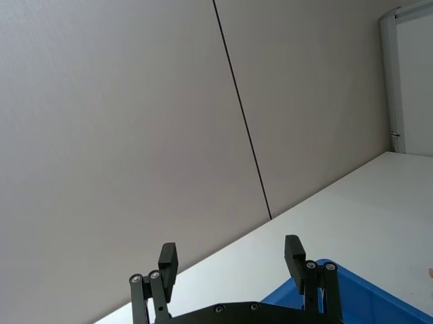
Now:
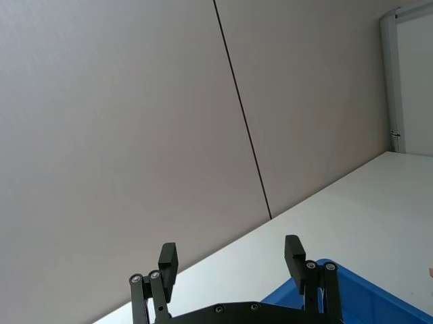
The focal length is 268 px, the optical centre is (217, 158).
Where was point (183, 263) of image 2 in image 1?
[183, 263]
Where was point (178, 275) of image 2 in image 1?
[178, 275]
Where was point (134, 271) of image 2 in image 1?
[134, 271]
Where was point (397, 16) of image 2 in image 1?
[397, 16]
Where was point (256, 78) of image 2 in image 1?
[255, 79]
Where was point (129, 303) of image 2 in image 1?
[129, 303]
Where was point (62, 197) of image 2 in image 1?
[63, 198]
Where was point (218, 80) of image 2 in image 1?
[218, 81]
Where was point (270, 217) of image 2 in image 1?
[270, 218]
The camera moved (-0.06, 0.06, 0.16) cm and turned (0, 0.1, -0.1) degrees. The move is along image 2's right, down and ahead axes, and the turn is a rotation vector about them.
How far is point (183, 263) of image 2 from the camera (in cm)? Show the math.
Match in image 1: (183, 263)
Lens distortion: small
Corrected for the turn = (183, 263) rotated by (0, -0.1, 0.1) degrees = (182, 263)
Parallax in x = 182 - 183 = -1 px, too small to triangulate
Depth ≈ 53.4 cm
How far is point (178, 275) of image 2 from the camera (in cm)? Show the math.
Match in image 1: (178, 275)
Lens distortion: small
Corrected for the turn = (178, 275) rotated by (0, -0.1, 0.1) degrees = (177, 275)
Parallax in x = 177 - 178 = -1 px, too small to triangulate
Depth ≈ 51.1 cm
